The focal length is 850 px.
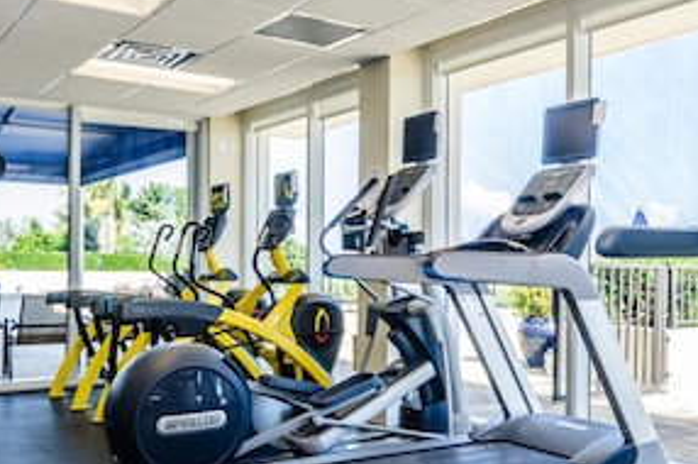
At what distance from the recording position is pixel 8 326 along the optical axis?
24.6 ft

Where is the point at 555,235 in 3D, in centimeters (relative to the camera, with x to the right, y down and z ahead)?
(95, 2, 382)

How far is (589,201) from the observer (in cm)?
507

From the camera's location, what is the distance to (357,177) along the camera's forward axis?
678 centimetres

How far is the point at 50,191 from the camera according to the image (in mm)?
8217

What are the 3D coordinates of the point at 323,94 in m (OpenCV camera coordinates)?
(-0.20, -1.18, 7.35)

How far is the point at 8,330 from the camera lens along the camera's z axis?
750cm

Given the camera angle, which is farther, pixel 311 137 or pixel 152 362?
pixel 311 137

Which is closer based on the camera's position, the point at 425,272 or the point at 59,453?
the point at 425,272

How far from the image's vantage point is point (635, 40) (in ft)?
17.4

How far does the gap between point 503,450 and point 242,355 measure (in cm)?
228

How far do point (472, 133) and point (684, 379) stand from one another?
2.47 meters

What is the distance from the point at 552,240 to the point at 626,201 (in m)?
1.53

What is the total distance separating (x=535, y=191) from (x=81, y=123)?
221 inches

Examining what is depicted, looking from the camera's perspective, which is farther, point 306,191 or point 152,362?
point 306,191

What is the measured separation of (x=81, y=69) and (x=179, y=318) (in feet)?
8.78

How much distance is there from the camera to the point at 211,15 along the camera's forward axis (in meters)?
5.42

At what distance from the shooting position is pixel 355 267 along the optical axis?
4.05m

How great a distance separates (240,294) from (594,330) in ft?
12.5

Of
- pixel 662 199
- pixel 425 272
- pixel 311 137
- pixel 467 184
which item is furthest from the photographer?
pixel 311 137

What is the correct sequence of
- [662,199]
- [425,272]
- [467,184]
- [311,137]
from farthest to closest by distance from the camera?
[311,137]
[467,184]
[662,199]
[425,272]

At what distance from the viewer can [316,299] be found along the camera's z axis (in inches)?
246

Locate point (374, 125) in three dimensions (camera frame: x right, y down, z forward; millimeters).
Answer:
(206, -797, 6436)
